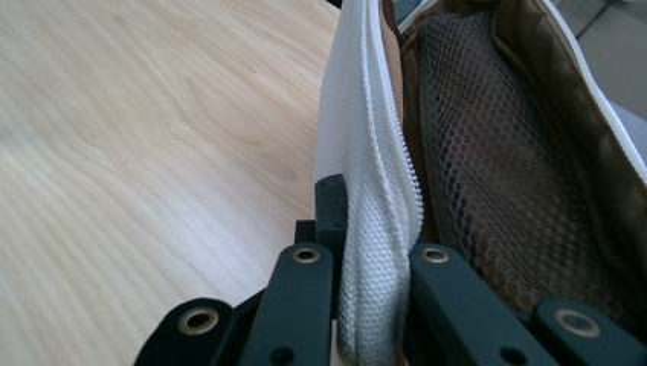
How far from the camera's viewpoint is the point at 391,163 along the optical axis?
0.258 ft

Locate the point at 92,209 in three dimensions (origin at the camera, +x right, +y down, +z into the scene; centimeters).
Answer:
(-14.2, 1.7, 20.3)

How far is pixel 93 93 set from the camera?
26.0cm

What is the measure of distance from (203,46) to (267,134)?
5.17 inches

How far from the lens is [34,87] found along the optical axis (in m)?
0.251

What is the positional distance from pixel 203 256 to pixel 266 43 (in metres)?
0.247

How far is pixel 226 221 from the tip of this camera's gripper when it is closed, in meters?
0.129

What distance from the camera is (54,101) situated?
0.247m

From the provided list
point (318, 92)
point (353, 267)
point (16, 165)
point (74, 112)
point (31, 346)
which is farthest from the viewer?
point (318, 92)

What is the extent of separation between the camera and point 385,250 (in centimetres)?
7.5

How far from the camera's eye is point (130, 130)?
246 mm

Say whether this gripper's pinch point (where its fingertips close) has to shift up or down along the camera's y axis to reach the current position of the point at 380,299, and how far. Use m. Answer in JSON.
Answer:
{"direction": "down", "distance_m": 0.019}

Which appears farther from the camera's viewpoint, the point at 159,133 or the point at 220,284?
the point at 159,133

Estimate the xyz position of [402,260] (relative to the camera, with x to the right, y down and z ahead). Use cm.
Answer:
(1.8, 1.7, 7.3)

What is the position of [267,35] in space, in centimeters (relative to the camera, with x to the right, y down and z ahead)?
(-6.0, -16.1, 36.2)

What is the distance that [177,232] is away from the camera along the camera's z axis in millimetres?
206

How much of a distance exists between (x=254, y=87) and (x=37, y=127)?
0.163 m

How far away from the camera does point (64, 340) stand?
16.1cm

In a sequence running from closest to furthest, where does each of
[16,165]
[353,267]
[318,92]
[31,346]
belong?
[353,267] → [31,346] → [16,165] → [318,92]

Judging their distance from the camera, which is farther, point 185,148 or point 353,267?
point 185,148

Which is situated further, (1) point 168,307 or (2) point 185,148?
(2) point 185,148

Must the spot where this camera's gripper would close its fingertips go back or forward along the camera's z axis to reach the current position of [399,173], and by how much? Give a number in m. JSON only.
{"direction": "back", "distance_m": 0.035}

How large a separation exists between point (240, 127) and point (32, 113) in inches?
5.71

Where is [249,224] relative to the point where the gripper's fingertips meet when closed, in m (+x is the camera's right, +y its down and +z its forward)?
(-0.057, 0.021, 0.107)

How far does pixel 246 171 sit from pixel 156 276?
9.3cm

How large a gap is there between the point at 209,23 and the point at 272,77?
10.4 cm

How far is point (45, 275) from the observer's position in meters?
0.176
